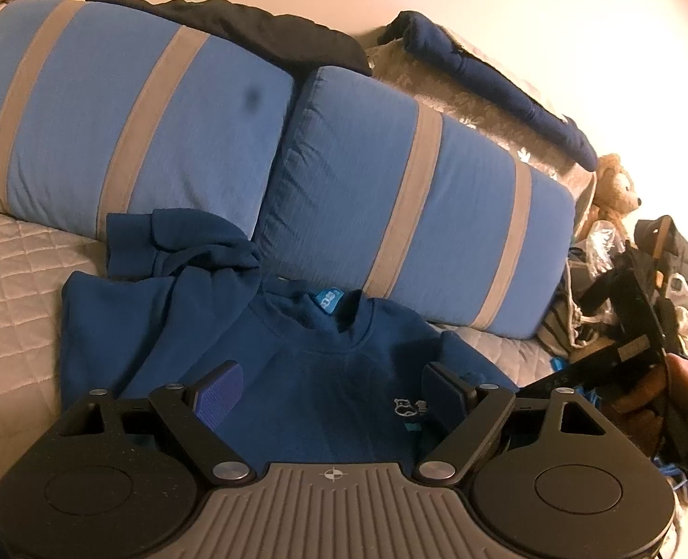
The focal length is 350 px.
i need the depth for the dark blue sweatshirt at (316, 379)
(Unit: millimeters) Roughly is fine. Return JSON. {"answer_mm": 330}
Do you think the light blue tag at (327, 300) or the teddy bear at (617, 190) is closer to the camera? Return JSON. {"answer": "light blue tag"}
What's the range from the camera to the spot at (319, 421)? (Unit: millimeters) Roughly is fine. Return JSON. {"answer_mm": 280}
Depth check: which is nearer the camera, the spot at (274, 187) or the spot at (145, 215)? Return JSON. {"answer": "spot at (145, 215)"}
How far does the spot at (346, 324) lie from the point of view of this shot? (Unit: millimeters) Roughly is fine. Return JSON. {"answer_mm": 430}
How far back from the lens is the spot at (380, 136)? (Unit: millimeters) Roughly is fine. Return JSON. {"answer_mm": 444}
